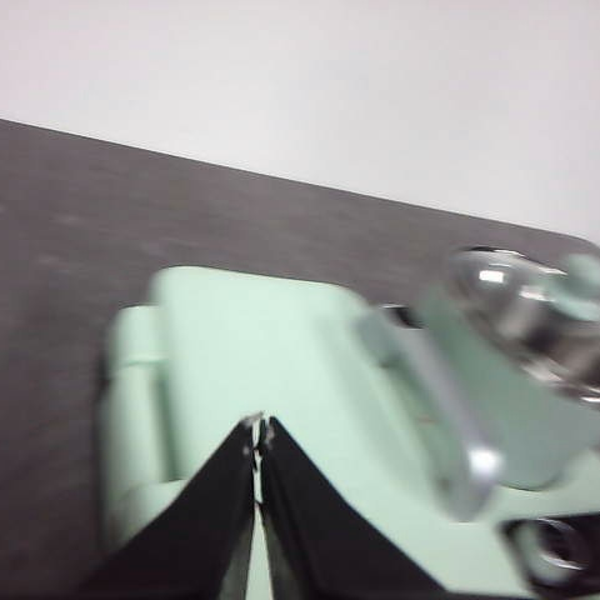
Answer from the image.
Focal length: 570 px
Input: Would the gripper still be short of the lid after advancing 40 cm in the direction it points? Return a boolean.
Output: false
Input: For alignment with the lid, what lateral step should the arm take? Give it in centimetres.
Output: 19.2 to the right
